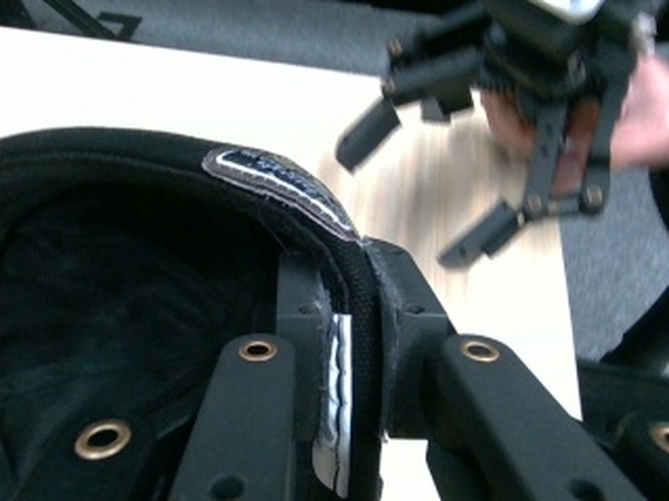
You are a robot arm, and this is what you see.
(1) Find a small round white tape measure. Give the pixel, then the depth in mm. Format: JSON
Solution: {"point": null, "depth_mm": null}
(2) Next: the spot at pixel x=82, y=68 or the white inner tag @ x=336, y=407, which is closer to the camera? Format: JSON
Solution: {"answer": "white inner tag @ x=336, y=407"}
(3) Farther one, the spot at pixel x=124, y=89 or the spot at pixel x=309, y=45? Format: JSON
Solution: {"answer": "spot at pixel x=309, y=45"}
